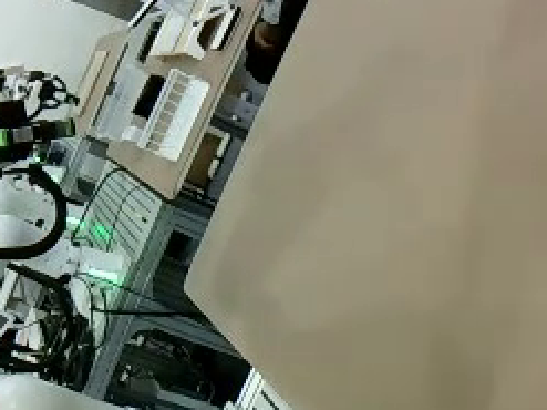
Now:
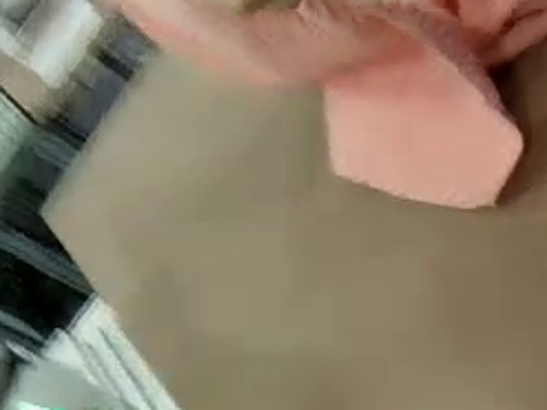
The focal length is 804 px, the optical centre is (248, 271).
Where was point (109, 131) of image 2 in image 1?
[231, 196]
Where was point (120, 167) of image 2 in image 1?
[245, 228]
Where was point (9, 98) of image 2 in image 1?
[150, 189]
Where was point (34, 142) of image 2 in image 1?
[175, 223]
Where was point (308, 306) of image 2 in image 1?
[431, 322]
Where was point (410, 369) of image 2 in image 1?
[536, 362]
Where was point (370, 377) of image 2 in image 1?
[499, 380]
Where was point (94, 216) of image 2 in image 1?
[228, 281]
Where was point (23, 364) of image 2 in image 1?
out of view
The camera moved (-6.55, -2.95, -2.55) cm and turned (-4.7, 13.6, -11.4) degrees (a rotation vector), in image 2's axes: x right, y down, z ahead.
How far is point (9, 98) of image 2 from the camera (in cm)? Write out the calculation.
In image 1: (150, 189)
Lens distortion: too large to triangulate
Estimated depth ≈ 214.6 cm
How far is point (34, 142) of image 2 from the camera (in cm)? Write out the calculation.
In image 1: (175, 223)
Lens distortion: too large to triangulate
Estimated depth ≈ 199.5 cm
